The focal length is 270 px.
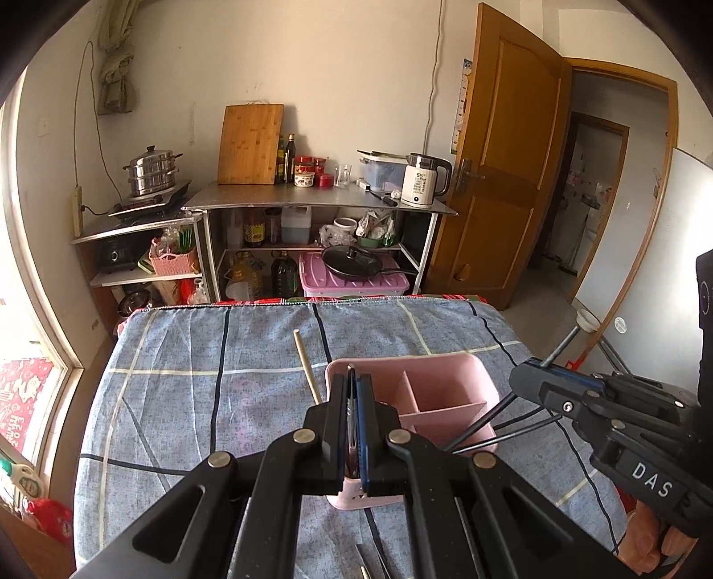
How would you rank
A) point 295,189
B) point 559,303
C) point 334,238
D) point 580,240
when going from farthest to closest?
point 580,240 > point 559,303 > point 334,238 > point 295,189

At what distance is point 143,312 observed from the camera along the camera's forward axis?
0.42 m

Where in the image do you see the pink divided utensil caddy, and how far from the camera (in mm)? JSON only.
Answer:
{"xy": [424, 362], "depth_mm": 244}

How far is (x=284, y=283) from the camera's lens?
1.55 metres

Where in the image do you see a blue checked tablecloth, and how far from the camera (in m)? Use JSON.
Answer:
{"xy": [201, 401], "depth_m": 0.312}

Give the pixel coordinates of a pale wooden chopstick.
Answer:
(305, 363)

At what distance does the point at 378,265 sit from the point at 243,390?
1.08 meters

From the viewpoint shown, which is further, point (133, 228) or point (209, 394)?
point (133, 228)

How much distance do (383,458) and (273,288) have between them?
1.59 metres

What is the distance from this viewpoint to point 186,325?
0.41m

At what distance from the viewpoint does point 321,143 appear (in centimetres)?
125.1

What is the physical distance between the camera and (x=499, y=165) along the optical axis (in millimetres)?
1144

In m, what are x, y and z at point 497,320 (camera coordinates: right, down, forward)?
(0.311, 0.020, 0.537)

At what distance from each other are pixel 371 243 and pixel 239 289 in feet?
2.48

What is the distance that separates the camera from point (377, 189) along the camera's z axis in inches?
49.82

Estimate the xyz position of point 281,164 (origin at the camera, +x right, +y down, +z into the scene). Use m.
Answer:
(-0.369, -0.758, 1.230)

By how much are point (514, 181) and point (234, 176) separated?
151.1 cm

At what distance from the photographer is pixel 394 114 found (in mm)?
1215

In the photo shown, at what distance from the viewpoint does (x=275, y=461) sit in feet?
0.21

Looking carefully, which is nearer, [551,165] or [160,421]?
[160,421]
